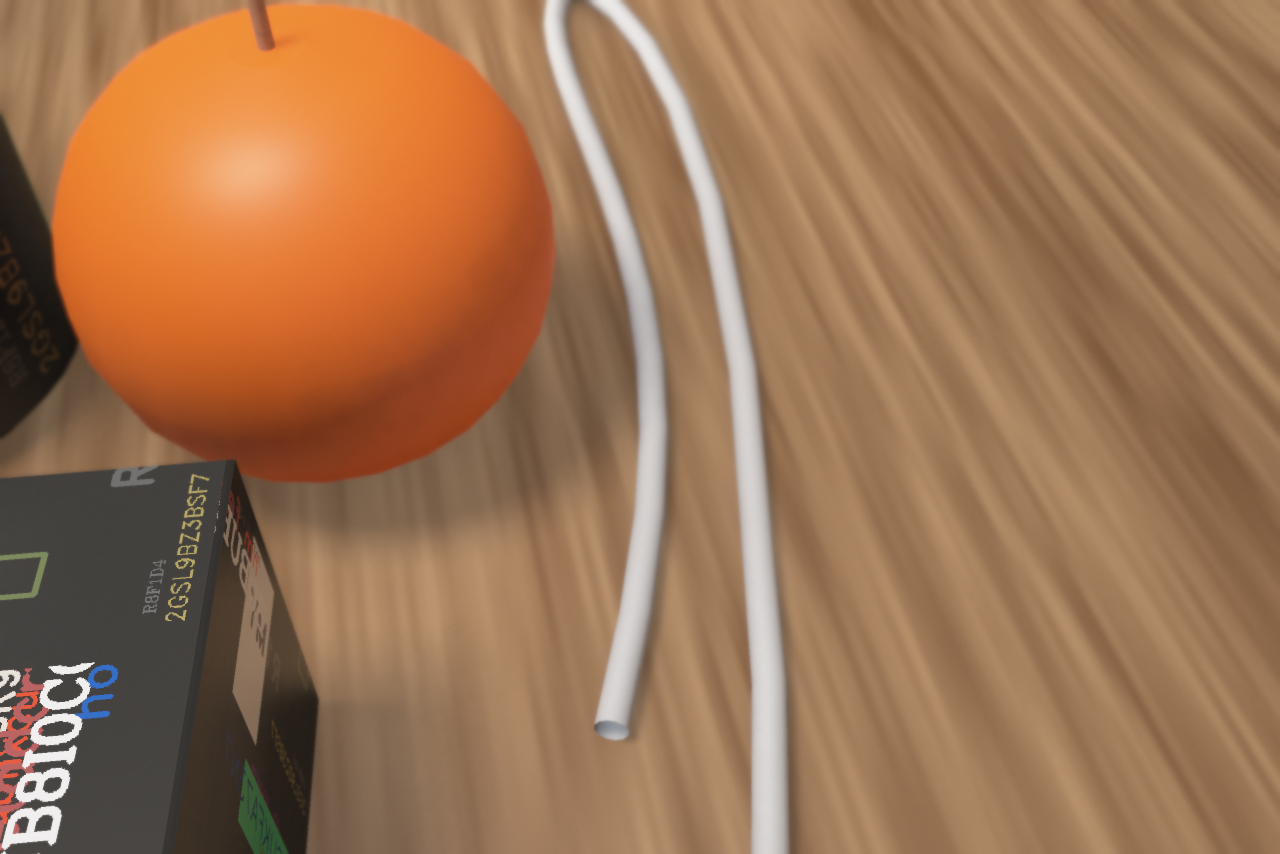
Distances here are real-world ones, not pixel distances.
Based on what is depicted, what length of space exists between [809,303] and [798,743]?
9.9cm

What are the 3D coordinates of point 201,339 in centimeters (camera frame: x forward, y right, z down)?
(18.3, -6.1, -1.2)

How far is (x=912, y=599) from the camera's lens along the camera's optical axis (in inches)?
8.31

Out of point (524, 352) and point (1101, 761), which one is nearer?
point (1101, 761)

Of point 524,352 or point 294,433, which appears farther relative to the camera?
point 524,352

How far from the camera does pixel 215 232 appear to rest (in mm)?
179

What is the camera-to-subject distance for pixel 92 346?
0.647 ft

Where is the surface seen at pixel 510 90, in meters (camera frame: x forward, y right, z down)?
(0.317, -0.031, -0.081)

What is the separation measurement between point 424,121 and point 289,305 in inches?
1.31

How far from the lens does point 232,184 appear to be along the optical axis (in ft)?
0.59

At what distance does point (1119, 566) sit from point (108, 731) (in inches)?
6.11

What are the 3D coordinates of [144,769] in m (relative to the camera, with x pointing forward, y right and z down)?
(0.130, -0.049, 0.034)

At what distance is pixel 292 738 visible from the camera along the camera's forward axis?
17.9 cm

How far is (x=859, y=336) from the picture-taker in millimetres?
255

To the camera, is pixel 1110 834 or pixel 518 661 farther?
pixel 518 661

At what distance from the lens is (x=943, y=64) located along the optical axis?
323 mm

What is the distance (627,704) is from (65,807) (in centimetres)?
8.5

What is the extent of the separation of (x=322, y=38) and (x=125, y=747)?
109mm

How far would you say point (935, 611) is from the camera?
209mm

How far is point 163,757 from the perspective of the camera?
131 millimetres

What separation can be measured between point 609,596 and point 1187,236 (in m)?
0.15
